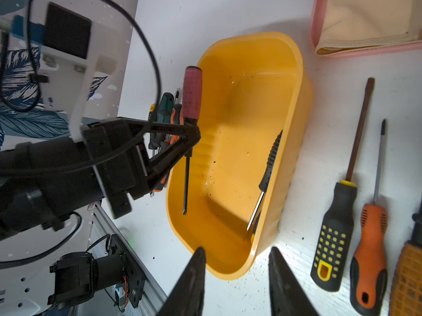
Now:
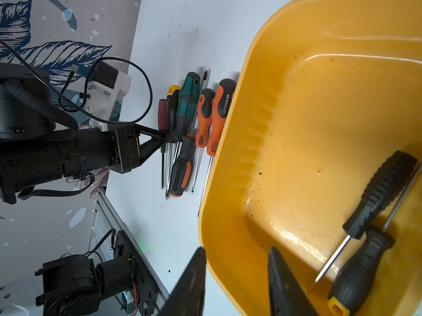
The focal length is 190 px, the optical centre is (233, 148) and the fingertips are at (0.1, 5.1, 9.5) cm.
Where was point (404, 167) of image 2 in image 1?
[280, 137]
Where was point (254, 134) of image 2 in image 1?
[208, 133]
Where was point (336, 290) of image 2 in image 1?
[254, 229]
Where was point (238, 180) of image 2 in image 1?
[198, 167]
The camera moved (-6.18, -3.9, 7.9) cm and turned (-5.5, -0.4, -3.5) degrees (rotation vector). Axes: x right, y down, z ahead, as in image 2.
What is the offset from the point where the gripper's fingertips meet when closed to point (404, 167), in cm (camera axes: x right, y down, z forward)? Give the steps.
Match in image 1: (280, 137)
Lens distortion: small
Corrected for the turn = (280, 137) rotated by (5.5, 0.4, 3.5) degrees = (283, 121)
Disparity in x = 283 − 404 = -121 px
Pixels from centre = 283 − 233 = 50 px
Depth = (focal length × move right − pixels from centre × move ahead) ÷ disparity = (190 × (-6.18) − 50 × 7.9) ÷ (-121) = (-1174.2 − 395) ÷ (-121) = -1569.2 ÷ (-121) = 13.0 cm
Right of the camera = (x − centre x) × depth ÷ focal length = (404 − 233) × 13.0 ÷ 190 = 11.7 cm
Down from the camera = (y − centre y) × depth ÷ focal length = (167 − 148) × 13.0 ÷ 190 = 1.3 cm
Offset = (right, down, depth) − fingertips = (11.7, 1.3, 13.0) − (0.1, 5.1, 9.5) = (11.6, -3.8, 3.5) cm
If I closed now, would that point be between the fingertips? no
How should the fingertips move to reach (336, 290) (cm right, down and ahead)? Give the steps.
Match in image 1: (254, 229)
Lens distortion: small
Corrected for the turn = (254, 229) rotated by (5.5, 0.4, 3.5) degrees = (250, 209)
Disparity in x = 250 − 336 = -86 px
Pixels from centre = 250 − 233 = 17 px
Depth = (focal length × move right − pixels from centre × move ahead) ÷ disparity = (190 × (-6.18) − 17 × 7.9) ÷ (-86) = (-1174.2 − 134.3) ÷ (-86) = -1308.5 ÷ (-86) = 15.2 cm
Right of the camera ≈ 8.3 cm
Down from the camera ≈ 10.7 cm
Offset = (right, down, depth) − fingertips = (8.3, 10.7, 15.2) − (0.1, 5.1, 9.5) = (8.2, 5.6, 5.7) cm
If I closed now, would that point be between the fingertips? no
